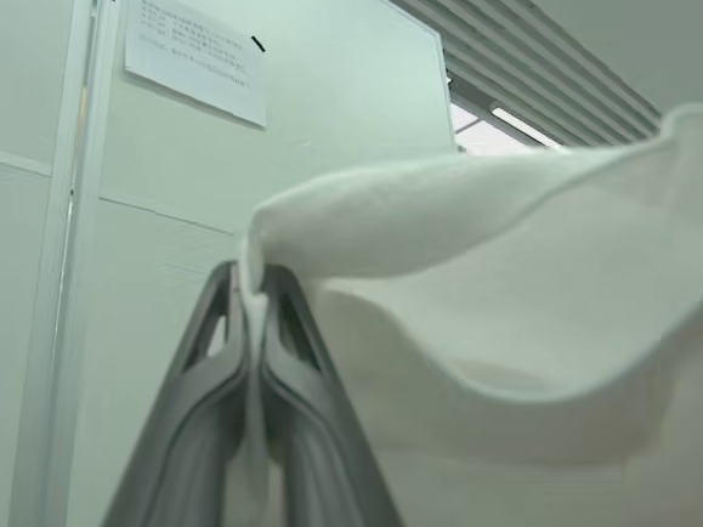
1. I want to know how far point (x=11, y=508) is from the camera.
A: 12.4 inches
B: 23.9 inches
B
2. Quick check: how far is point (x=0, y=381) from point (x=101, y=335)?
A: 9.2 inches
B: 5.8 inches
B
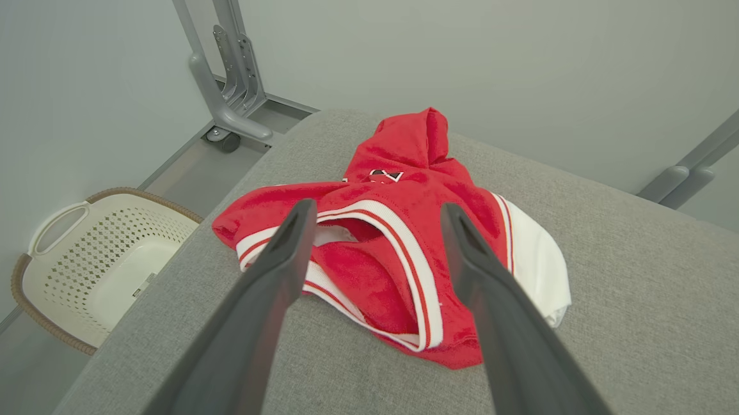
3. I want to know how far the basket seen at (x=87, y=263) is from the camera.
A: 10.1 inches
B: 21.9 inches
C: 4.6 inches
B
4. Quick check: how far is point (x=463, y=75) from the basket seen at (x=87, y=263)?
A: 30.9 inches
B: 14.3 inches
A
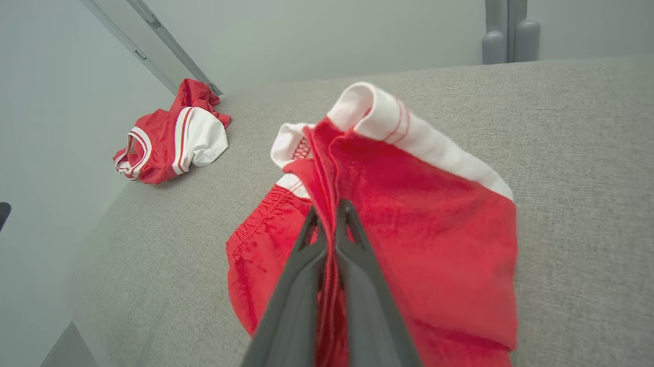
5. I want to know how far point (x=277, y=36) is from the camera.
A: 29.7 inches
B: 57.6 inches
A
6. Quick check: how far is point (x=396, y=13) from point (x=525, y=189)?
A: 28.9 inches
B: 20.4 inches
B
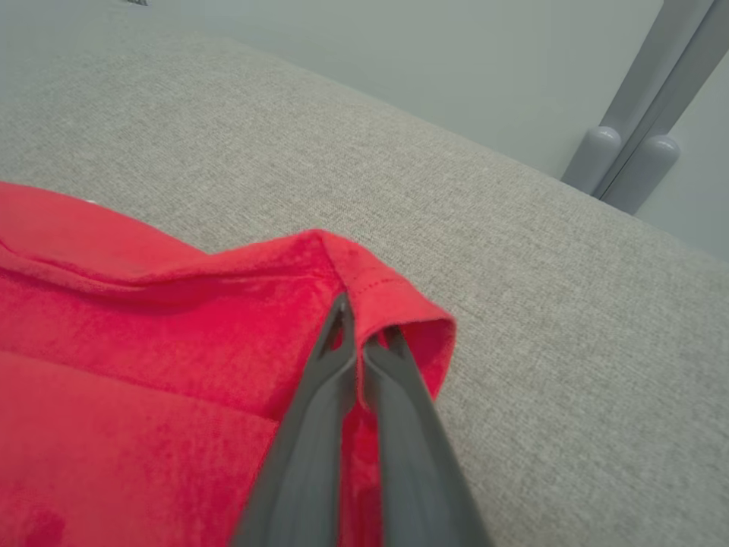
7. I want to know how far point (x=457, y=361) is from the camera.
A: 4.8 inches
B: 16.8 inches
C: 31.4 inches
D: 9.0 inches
A
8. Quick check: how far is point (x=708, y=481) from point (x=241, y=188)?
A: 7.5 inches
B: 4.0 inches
A
